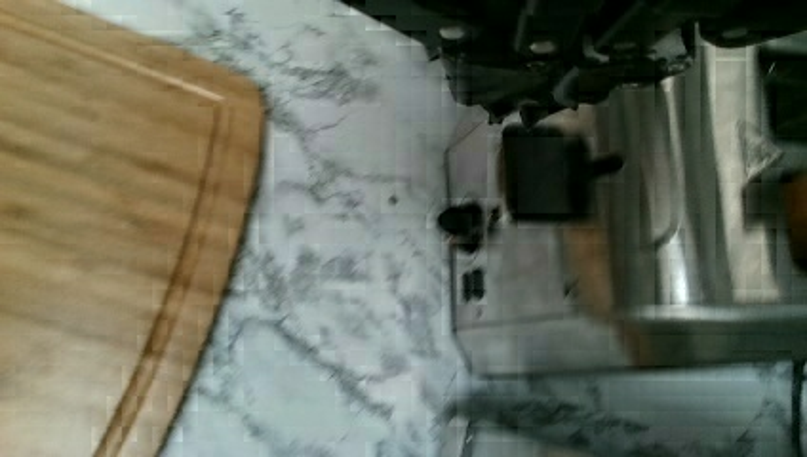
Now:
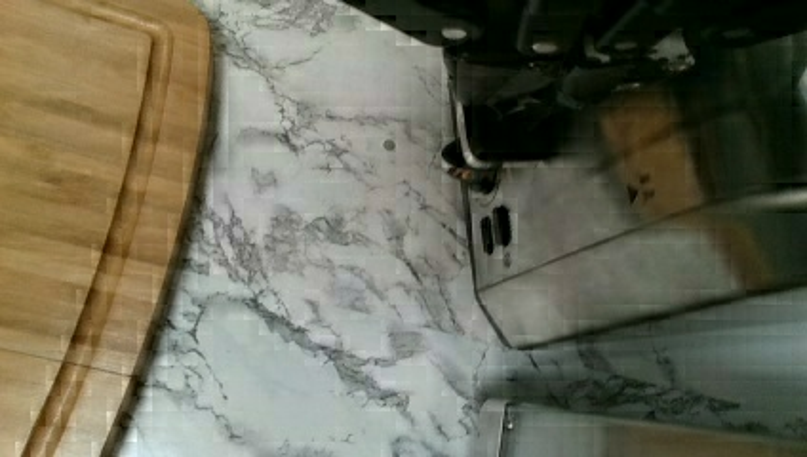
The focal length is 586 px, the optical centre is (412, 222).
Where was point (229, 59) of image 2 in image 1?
[273, 123]
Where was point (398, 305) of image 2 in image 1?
[390, 334]
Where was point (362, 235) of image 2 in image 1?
[366, 274]
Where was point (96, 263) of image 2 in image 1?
[164, 293]
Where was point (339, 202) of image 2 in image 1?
[351, 246]
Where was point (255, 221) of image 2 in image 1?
[285, 259]
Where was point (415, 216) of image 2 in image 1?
[409, 261]
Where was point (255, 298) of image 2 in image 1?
[280, 322]
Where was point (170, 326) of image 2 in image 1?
[213, 343]
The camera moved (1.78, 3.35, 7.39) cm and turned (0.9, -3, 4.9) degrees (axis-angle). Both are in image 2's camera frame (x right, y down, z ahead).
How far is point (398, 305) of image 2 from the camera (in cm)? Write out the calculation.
Same point in image 1: (390, 334)
Lens distortion: small
Without the rotation = (390, 334) rotated by (-0.9, 3, -4.9) degrees = (431, 344)
Parallax in y = 344 - 305 = 39 px
Pixels from centre = 344 - 222 = 122 px
Depth = (focal length * move down - pixels from centre * move ahead) / parallax = (586 * 3.35 - 122 * 7.39) / 39 = (1963.1 - 901.58) / 39 = 1061.52 / 39 = 27.2 cm
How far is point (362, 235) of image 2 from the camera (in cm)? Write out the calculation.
Same point in image 1: (366, 274)
Lens distortion: small
Without the rotation = (366, 274) rotated by (-0.9, 3, -4.9) degrees = (402, 286)
Parallax in y = 286 - 235 = 51 px
Pixels from centre = 286 - 222 = 64 px
Depth = (focal length * move down - pixels from centre * move ahead) / parallax = (586 * 3.35 - 64 * 7.39) / 51 = (1963.1 - 472.96) / 51 = 1490.14 / 51 = 29.2 cm
